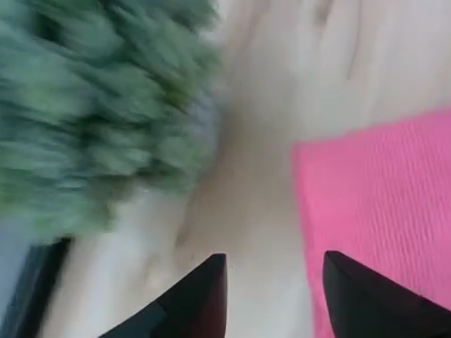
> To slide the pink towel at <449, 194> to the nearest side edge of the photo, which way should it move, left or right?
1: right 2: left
1
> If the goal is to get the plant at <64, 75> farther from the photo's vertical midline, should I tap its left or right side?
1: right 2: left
1
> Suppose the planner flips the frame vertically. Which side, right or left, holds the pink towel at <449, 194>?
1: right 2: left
1
